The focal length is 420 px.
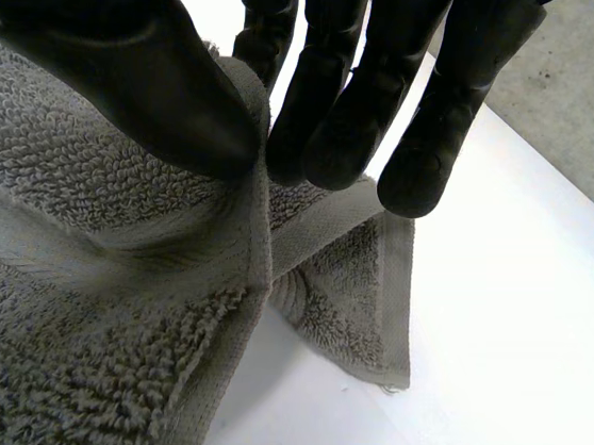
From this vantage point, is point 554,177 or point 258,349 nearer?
point 258,349

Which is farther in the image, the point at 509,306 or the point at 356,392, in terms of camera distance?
the point at 509,306

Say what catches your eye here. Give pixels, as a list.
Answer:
- towel (81, 233)

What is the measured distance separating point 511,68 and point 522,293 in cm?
41.0

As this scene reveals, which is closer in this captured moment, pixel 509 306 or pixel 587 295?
pixel 509 306

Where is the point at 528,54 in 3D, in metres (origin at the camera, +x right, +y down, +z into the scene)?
(0.318, -0.230, 0.583)

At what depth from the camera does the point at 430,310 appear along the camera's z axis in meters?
0.265

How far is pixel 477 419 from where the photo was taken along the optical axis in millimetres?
226

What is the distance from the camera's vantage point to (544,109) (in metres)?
0.592

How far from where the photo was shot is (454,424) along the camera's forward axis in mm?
218

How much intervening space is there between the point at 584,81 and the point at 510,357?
46.1cm

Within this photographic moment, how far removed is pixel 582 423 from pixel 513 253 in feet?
0.438

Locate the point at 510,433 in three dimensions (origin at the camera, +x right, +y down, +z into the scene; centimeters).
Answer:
(11.5, 11.4, 23.1)

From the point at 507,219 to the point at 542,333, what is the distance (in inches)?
5.01

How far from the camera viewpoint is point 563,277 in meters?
0.377

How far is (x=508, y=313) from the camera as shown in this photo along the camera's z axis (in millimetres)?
297

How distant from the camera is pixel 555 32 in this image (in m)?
0.557

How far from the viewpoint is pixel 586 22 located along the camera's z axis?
0.536 metres
